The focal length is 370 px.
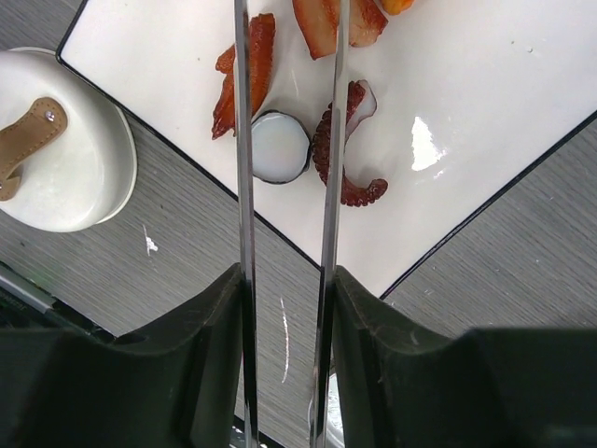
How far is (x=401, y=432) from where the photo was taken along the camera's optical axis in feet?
0.197

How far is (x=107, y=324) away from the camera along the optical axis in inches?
11.48

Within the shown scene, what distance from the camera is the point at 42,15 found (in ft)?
0.652

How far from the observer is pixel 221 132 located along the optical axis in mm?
189

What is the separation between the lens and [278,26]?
0.559ft

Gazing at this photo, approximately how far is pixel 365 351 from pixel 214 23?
167 mm

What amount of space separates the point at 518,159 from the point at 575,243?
0.068 meters

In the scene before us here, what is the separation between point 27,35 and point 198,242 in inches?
5.96

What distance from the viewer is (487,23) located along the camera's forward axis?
0.514 feet

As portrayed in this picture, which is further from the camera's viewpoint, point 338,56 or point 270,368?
point 270,368

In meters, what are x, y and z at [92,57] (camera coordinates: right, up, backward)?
(-0.101, 0.086, -0.182)

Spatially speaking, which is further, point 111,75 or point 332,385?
point 332,385

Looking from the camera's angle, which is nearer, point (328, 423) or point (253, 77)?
point (253, 77)

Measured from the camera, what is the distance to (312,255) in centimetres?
20.9

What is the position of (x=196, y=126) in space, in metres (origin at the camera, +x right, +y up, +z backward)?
(-0.052, 0.054, -0.194)

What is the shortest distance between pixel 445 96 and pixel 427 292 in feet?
0.386

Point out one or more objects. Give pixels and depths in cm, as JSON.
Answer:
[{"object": "black-and-white roll", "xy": [281, 147], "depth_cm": 18.3}, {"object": "red strip", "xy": [260, 65], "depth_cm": 16.6}]

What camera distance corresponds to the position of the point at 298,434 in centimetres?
30.7
